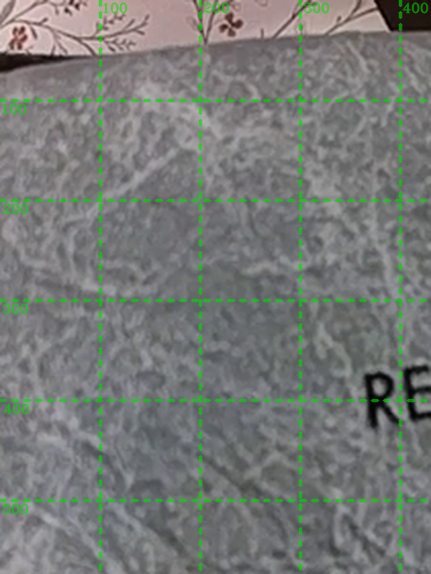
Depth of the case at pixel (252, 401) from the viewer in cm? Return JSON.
{"result_cm": 5.5}

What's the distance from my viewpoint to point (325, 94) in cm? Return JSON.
{"result_cm": 5.8}

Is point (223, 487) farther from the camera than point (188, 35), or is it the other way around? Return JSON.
{"result": "point (188, 35)"}

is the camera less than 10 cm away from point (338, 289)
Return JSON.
{"result": true}

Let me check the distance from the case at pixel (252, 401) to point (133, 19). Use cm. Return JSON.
{"result_cm": 33.9}

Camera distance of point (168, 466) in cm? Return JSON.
{"result_cm": 5.4}

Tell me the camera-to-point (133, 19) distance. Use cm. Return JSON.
{"result_cm": 35.4}

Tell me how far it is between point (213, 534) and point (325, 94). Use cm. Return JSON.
{"result_cm": 3.8}

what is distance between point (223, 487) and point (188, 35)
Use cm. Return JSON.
{"result_cm": 31.7}

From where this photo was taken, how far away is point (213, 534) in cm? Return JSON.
{"result_cm": 5.4}

